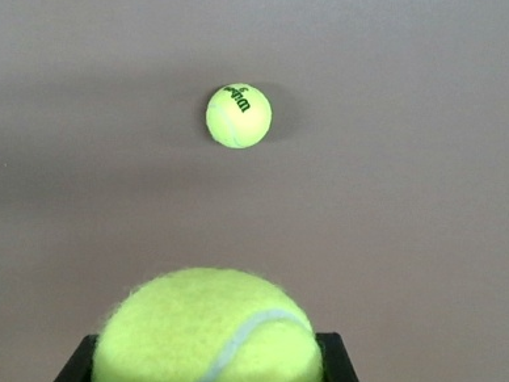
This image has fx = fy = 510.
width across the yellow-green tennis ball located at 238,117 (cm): 6.7
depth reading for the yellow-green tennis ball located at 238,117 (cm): 50.8
